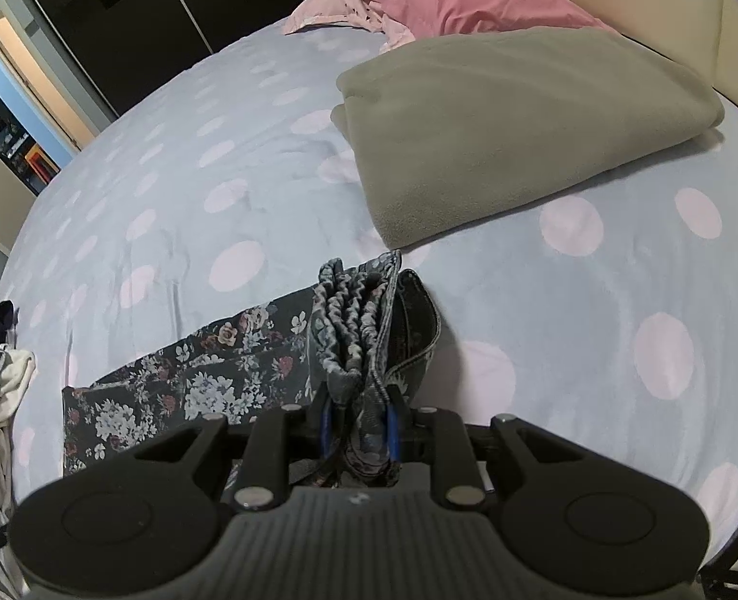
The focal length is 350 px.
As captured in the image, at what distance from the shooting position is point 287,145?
494 millimetres

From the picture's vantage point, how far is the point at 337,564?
4.0cm

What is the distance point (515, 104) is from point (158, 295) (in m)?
0.48

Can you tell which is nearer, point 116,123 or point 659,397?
point 659,397

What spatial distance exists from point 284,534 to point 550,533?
43mm

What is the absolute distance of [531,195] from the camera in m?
0.32

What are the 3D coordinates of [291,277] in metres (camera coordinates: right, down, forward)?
(-0.078, -0.023, 0.354)

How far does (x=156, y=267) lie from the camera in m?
0.44

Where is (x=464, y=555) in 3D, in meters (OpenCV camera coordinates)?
(0.015, 0.038, 0.042)

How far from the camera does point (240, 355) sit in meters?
0.30

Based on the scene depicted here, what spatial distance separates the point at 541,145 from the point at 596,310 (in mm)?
172

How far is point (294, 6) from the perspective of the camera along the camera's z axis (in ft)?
5.59

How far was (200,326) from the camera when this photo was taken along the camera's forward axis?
1.168 ft

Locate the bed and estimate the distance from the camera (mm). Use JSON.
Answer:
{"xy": [582, 296], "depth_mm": 264}

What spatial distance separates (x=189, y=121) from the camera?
0.71 meters

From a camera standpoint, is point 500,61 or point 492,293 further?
point 500,61

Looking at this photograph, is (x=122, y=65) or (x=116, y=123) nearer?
(x=116, y=123)

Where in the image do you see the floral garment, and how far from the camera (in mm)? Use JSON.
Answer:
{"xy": [198, 382], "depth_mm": 298}

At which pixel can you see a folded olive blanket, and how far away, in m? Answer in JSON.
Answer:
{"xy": [511, 126], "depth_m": 0.307}

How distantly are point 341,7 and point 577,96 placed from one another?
2.711 ft
